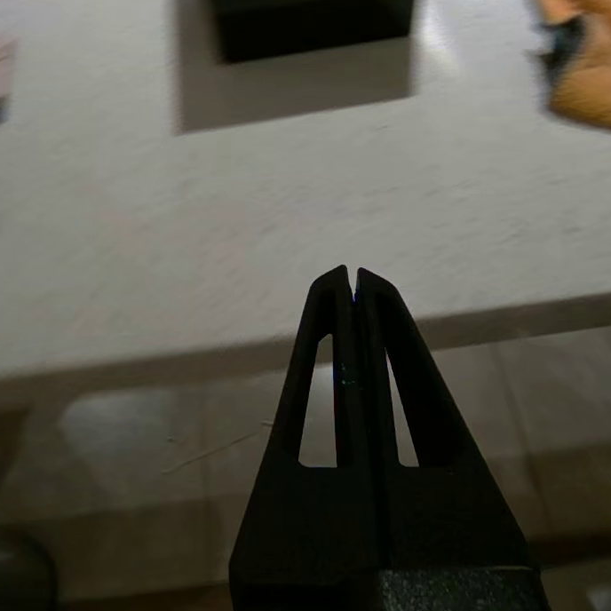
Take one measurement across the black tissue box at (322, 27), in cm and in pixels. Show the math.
Real size: about 12.0 cm
Edge pixels: (216, 27), (409, 27)
Apparent size = 409 - 216 = 193 px
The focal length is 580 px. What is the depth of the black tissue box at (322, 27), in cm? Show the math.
Depth = focal length * real size / apparent size = 580 * 12.0 / 193 = 36.1 cm
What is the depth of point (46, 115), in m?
0.34
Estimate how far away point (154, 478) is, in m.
1.06
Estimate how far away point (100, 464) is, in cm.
107.9
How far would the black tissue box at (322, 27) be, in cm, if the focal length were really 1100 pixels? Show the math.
Depth = focal length * real size / apparent size = 1100 * 12.0 / 193 = 68.4 cm
